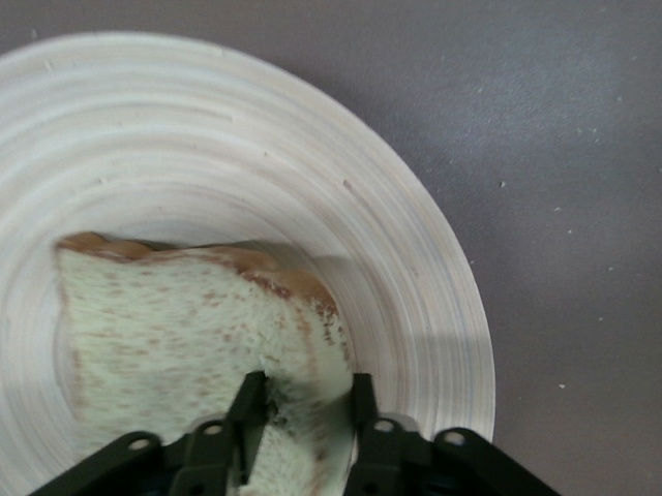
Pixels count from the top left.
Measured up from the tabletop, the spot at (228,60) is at 4.2 centimeters.
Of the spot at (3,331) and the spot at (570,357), the spot at (3,331) is higher.
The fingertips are 4.7 centimeters off the tabletop.
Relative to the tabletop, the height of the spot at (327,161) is 3.5 centimeters.
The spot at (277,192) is 2.9 centimeters above the tabletop.
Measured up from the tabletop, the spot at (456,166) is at 0.0 centimeters.
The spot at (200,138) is 3.4 centimeters above the tabletop.
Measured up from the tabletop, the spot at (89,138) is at 3.9 centimeters.
